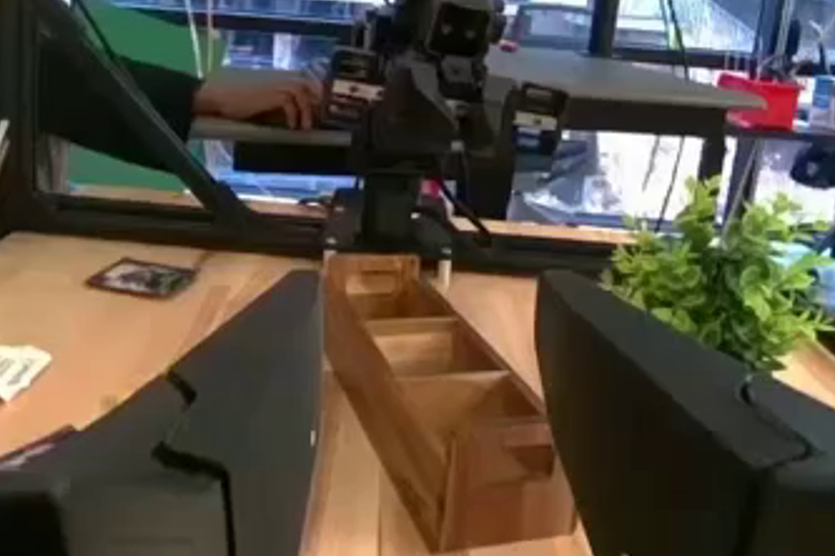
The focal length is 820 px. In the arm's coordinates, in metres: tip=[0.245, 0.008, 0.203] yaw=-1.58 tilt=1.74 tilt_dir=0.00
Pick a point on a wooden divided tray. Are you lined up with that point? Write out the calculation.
Wooden divided tray: pixel (427, 399)
Going straight down, the gripper lands: below the image
Error right in the image ≈ 0.036 m
Error up in the image ≈ 0.317 m
Image right, in the arm's axes = (cos(yaw), sin(yaw)) = (cos(-1.58), sin(-1.58)) = (-0.009, -1.000)
Image up, in the arm's axes = (-sin(yaw), cos(yaw)) = (1.000, -0.009)
Move = error right × image right + error up × image up = 0.036 × (-0.009, -1.000) + 0.317 × (1.000, -0.009) = (0.317, -0.039) m
Goal = tip + move = (0.245, 0.008) + (0.317, -0.039) = (0.562, -0.031) m
Distance to move = √(0.317² + (-0.039)²) = 0.319 m
Lined up (within 0.02 m)? 0.319 ≥ 0.02, so no
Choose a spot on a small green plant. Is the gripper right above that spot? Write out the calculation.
Small green plant: pixel (710, 276)
Going straight down, the gripper lands: below the image
Error right in the image ≈ 0.182 m
Error up in the image ≈ 0.317 m
Image right, in the arm's axes = (cos(yaw), sin(yaw)) = (cos(-1.58), sin(-1.58)) = (-0.009, -1.000)
Image up, in the arm's axes = (-sin(yaw), cos(yaw)) = (1.000, -0.009)
Move = error right × image right + error up × image up = 0.182 × (-0.009, -1.000) + 0.317 × (1.000, -0.009) = (0.315, -0.185) m
Goal = tip + move = (0.245, 0.008) + (0.315, -0.185) = (0.560, -0.177) m
Distance to move = √(0.315² + (-0.185)²) = 0.365 m
Lined up (within 0.02 m)? 0.365 ≥ 0.02, so no
